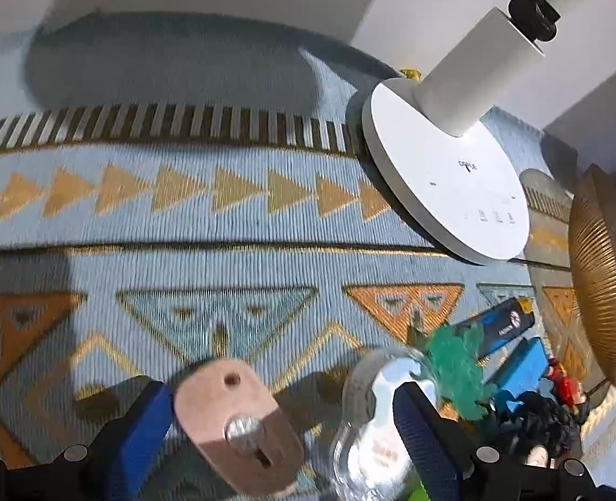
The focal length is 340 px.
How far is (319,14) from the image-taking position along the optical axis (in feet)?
0.68

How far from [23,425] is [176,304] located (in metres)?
0.09

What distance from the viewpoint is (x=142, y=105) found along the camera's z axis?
158 mm

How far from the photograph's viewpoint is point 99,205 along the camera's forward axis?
128 mm

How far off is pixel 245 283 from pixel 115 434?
0.08 metres

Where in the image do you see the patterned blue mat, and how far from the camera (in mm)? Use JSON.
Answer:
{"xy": [186, 237], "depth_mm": 138}

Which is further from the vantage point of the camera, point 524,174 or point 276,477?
point 524,174

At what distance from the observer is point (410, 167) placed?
0.19m

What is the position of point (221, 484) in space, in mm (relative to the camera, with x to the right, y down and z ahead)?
(-32, 89, 102)

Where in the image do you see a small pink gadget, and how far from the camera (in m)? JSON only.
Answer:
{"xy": [238, 430], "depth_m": 0.105}

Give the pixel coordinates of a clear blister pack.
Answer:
(371,438)

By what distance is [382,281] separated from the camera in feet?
0.55

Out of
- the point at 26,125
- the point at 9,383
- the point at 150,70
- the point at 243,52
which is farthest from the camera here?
the point at 243,52

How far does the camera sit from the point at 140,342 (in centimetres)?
11.4

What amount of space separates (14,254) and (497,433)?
257mm

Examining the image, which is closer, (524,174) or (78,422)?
(78,422)

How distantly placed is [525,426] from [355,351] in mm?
105

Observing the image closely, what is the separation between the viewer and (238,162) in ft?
0.54

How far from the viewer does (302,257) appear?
6.13 inches

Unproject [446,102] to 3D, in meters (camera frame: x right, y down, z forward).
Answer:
(0.098, -0.106, 0.206)
